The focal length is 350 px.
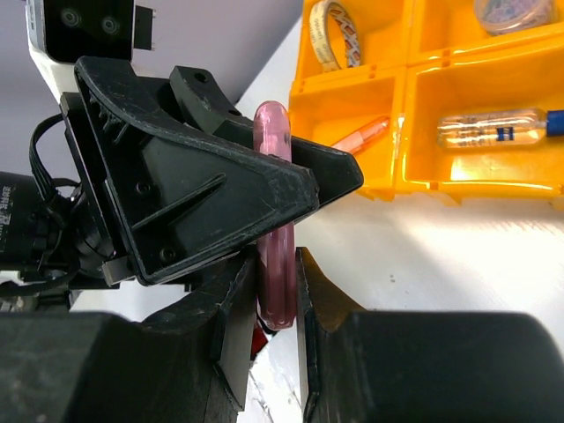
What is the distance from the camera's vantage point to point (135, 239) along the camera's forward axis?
135 millimetres

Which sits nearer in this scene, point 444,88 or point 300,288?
point 300,288

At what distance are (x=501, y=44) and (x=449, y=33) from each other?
0.378 feet

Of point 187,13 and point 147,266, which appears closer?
point 147,266

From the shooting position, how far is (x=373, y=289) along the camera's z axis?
1.269 ft

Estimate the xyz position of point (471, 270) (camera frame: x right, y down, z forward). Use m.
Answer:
(0.175, 0.059, 0.329)

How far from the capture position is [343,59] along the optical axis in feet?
1.520

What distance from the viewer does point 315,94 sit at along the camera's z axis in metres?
0.391

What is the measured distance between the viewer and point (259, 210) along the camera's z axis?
0.373 feet

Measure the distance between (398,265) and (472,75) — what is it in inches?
7.77

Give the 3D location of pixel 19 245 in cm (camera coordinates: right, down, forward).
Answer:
(-14.4, 1.9, 18.2)

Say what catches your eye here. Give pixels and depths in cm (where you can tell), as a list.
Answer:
- yellow-orange tray (457, 181): 27.8 cm
- beige tape ring (339, 33)
- orange pen (361, 134): 41.2 cm

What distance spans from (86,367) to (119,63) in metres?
0.157

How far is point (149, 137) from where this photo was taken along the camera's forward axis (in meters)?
0.142

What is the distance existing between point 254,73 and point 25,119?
35.3 centimetres

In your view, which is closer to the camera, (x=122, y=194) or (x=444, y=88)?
(x=122, y=194)

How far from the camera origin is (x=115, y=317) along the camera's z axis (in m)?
0.034

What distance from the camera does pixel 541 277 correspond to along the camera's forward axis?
29.5 centimetres
